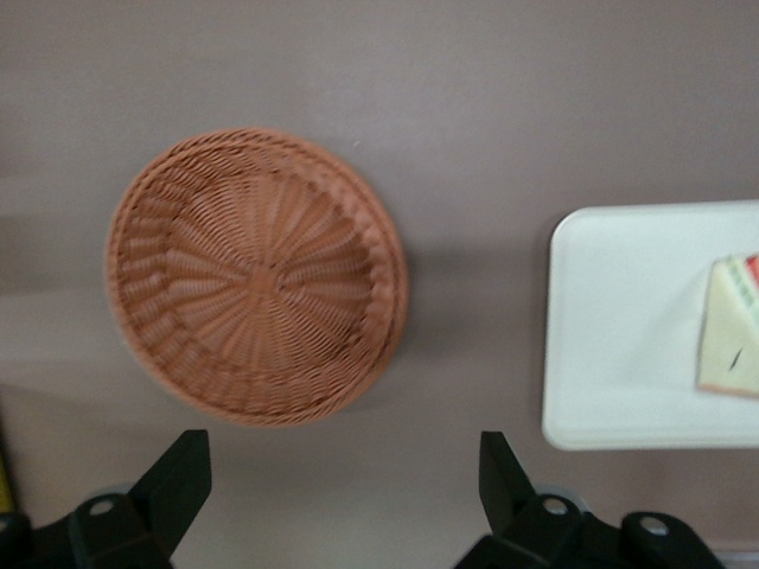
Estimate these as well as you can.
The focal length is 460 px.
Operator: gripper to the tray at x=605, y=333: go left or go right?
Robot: Right.
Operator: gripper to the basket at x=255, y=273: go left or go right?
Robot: Left.
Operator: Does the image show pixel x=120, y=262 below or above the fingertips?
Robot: Pixel x=120, y=262 appears above the fingertips in the image.
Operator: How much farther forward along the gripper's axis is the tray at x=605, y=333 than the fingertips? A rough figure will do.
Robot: Estimated 32 centimeters.
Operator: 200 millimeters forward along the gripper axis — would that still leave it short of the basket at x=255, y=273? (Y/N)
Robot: Y
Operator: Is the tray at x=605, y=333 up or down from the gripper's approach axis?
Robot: You'd move down.
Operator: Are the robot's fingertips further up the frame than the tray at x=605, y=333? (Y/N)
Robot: N.
